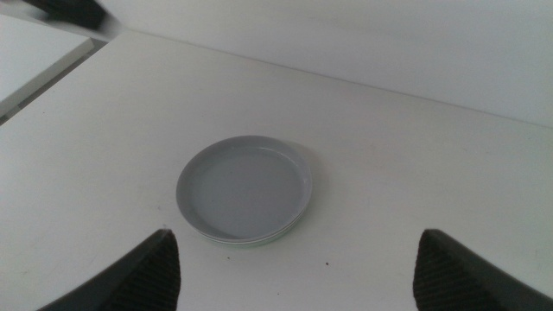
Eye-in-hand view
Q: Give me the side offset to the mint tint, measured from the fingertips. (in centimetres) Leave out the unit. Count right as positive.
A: -3
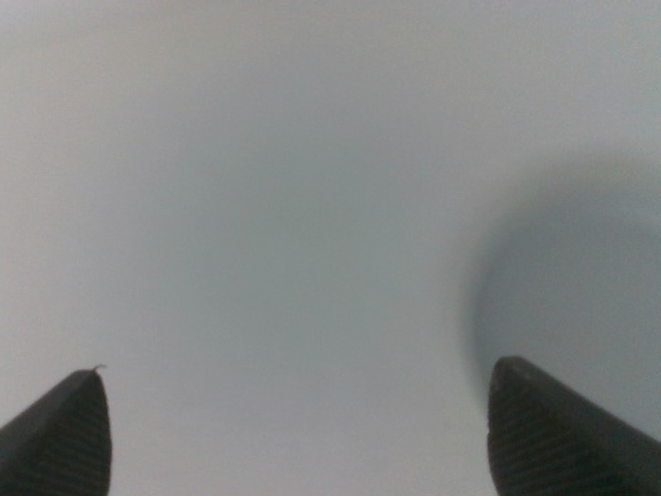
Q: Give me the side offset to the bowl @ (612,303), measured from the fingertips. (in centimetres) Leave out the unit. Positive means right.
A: +19
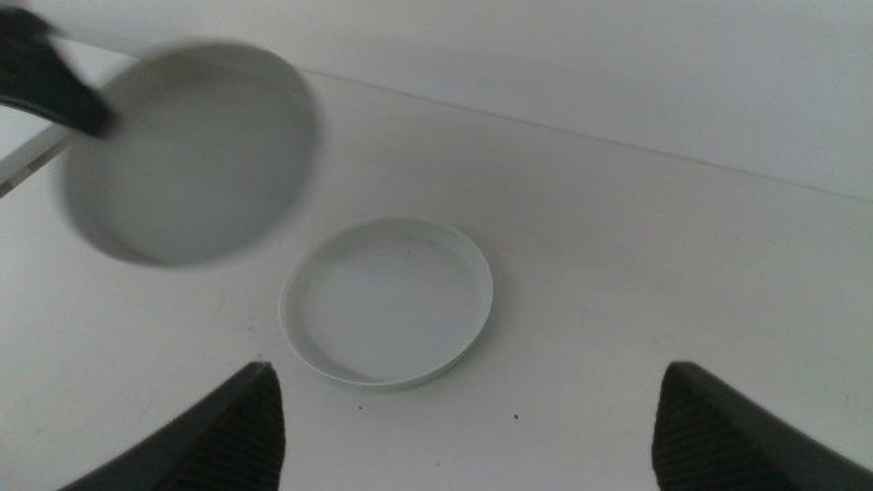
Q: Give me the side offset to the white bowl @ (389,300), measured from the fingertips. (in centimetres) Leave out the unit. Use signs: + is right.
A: -5
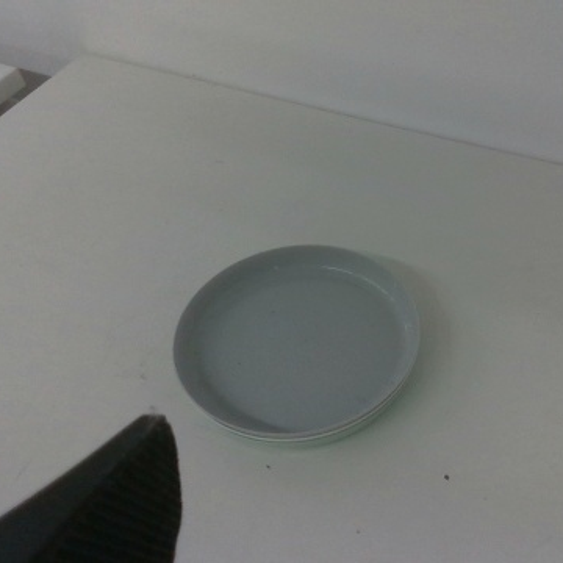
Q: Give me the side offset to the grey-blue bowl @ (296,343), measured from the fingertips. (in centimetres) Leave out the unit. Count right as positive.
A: -5
